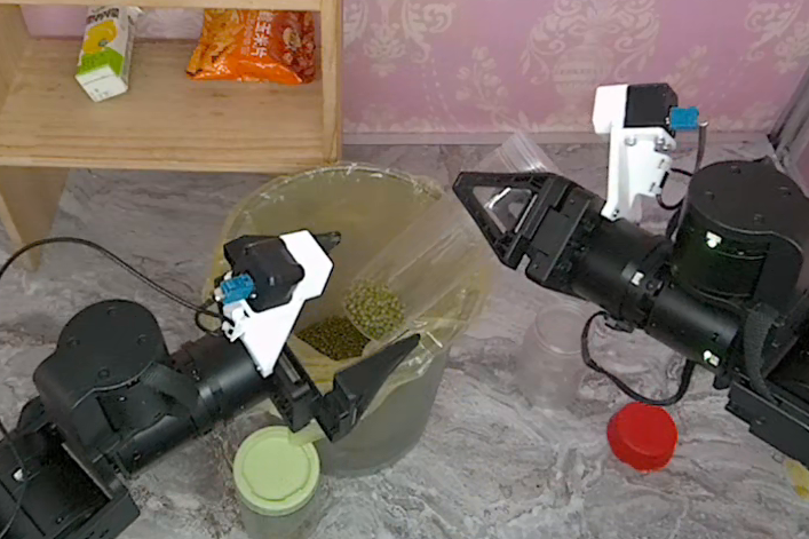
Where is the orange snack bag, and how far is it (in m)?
(239, 45), 0.967 m
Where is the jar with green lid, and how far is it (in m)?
(275, 486), 0.776 m
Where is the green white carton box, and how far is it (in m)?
(103, 58), 0.950 m
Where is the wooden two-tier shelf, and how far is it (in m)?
(74, 24), 0.990 m
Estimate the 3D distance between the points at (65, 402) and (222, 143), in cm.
52.9
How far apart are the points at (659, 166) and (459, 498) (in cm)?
49.2
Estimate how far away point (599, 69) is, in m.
1.171
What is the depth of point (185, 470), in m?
0.921
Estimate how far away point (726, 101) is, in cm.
122.0
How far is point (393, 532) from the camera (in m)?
0.878
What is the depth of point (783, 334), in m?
0.464
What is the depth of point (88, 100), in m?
0.969
